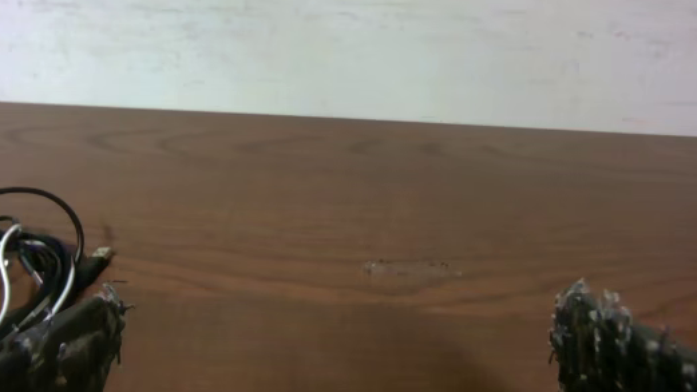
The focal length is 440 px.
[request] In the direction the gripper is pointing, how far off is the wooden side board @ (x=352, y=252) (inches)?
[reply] Approx. 9.5in.
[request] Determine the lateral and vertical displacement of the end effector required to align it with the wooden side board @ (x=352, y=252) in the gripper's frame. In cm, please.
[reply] 1.8cm to the right / 13.6cm down.
